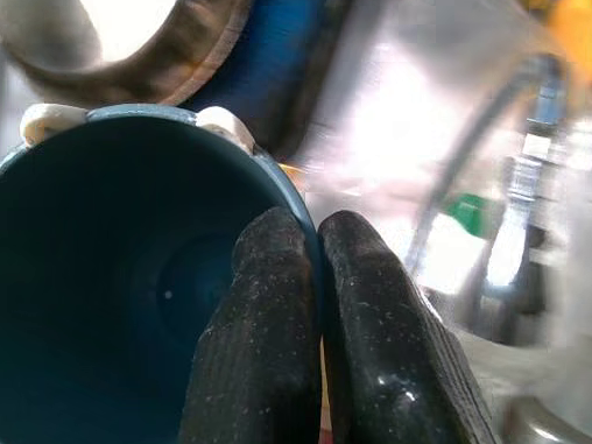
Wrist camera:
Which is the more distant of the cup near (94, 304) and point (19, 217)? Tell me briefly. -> That would be the cup near (94, 304).
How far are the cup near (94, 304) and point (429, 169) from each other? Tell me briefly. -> Around 37.2 cm, point to point.
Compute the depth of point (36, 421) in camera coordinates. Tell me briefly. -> Its depth is about 10.4 cm.
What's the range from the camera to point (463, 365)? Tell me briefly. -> 6.4 cm from the camera.
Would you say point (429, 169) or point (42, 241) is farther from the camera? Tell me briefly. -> Farther: point (429, 169)
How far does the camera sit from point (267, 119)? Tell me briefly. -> It's about 43.8 cm away.
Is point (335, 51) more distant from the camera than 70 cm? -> No.
